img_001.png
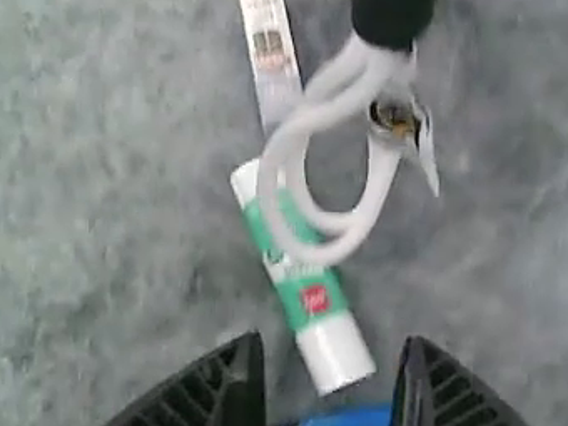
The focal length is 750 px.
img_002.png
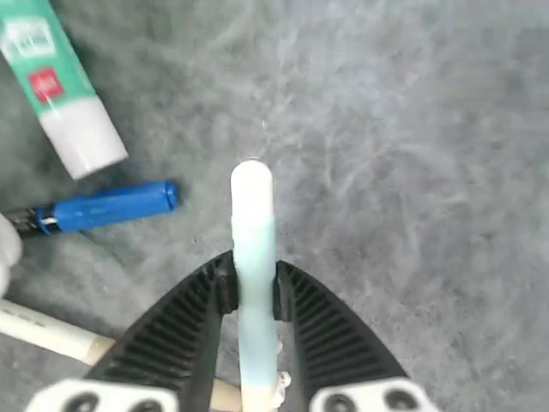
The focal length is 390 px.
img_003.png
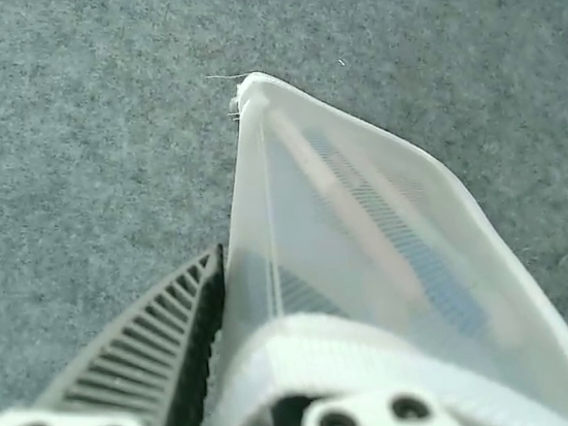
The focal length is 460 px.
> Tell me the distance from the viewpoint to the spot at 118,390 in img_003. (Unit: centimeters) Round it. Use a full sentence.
Along the camera's viewing axis, the spot at 118,390 in img_003 is 8 centimetres out.
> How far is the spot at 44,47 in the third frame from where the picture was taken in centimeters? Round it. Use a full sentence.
The spot at 44,47 in the third frame lies at roughly 26 centimetres from the camera.
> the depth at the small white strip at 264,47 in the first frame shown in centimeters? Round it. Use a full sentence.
The estimated depth of the small white strip at 264,47 in the first frame shown from the camera is 31 centimetres.
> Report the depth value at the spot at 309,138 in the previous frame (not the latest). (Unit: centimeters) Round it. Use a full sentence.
Measured from the camera, the spot at 309,138 in the previous frame (not the latest) is 14 centimetres away.
